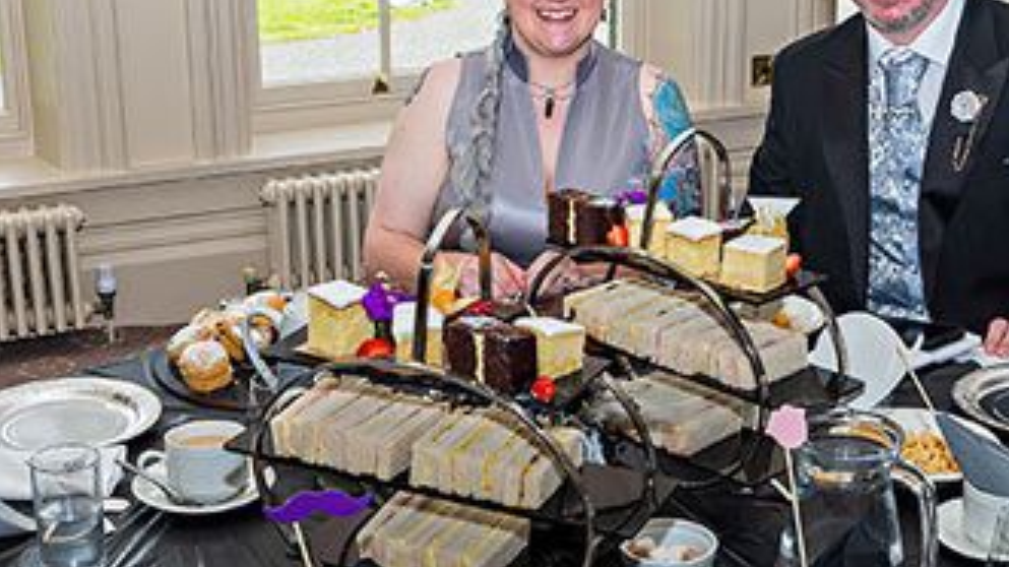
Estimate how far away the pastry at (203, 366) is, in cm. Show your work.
Edges: (174, 366), (233, 366)
Real size ~ 8.8 cm
Apparent size = 233 - 174 = 59 px
Focal length ~ 1570 px
Distance = focal length * real size / apparent size = 1570 * 8.8 / 59 = 234.2 cm
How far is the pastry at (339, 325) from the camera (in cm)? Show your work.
Edges: (339, 279), (339, 361)
Real size ~ 9.5 cm
Apparent size = 361 - 279 = 82 px
Distance = focal length * real size / apparent size = 1570 * 9.5 / 82 = 181.9 cm
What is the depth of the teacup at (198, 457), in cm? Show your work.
Edges: (159, 462), (249, 462)
Real size ~ 11.6 cm
Apparent size = 249 - 159 = 90 px
Distance = focal length * real size / apparent size = 1570 * 11.6 / 90 = 202.4 cm
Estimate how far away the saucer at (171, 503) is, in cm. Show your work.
Edges: (130, 482), (260, 497)
Real size ~ 16.8 cm
Apparent size = sqrt((260 - 130)**2 + (497 - 482)**2) = 131 px
Distance = focal length * real size / apparent size = 1570 * 16.8 / 131 = 201.3 cm
